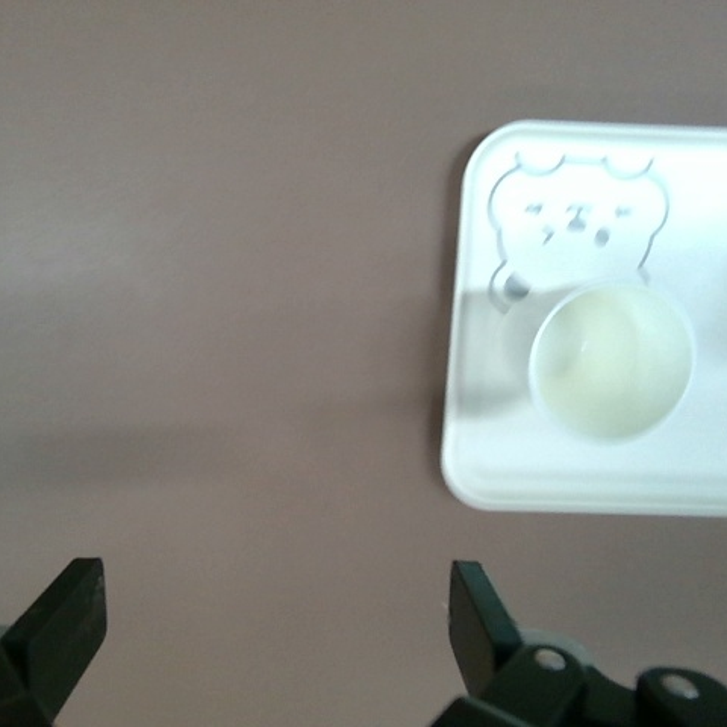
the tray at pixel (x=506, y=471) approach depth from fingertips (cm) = 20
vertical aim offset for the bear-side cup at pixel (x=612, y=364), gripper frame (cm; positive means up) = +5
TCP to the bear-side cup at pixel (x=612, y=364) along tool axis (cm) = 19
